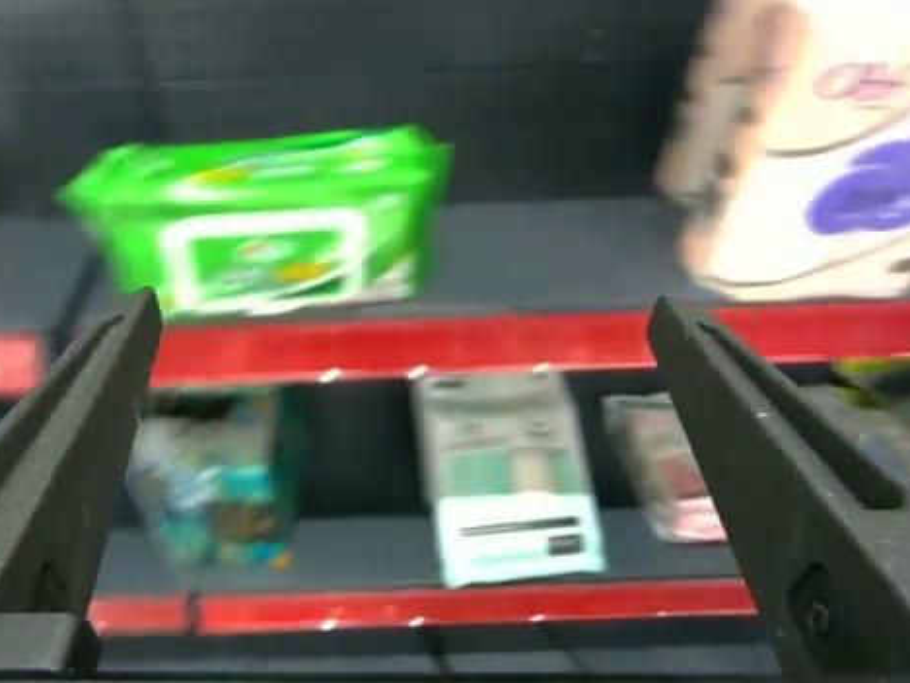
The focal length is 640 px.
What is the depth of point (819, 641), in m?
0.083
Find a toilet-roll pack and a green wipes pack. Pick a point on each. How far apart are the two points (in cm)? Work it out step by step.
Toilet-roll pack: pixel (829, 158), depth ≈ 36.1 cm
Green wipes pack: pixel (257, 215), depth ≈ 37.2 cm
Offset across the image ≈ 32.6 cm
Depth offset = 37.2 - 36.1 = 1.1 cm
Total distance = √(offset across the image² + depth offset²) = √(32.6² + 1.1²) = 32.6 cm
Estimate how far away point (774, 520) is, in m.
0.093
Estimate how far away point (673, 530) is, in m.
0.732
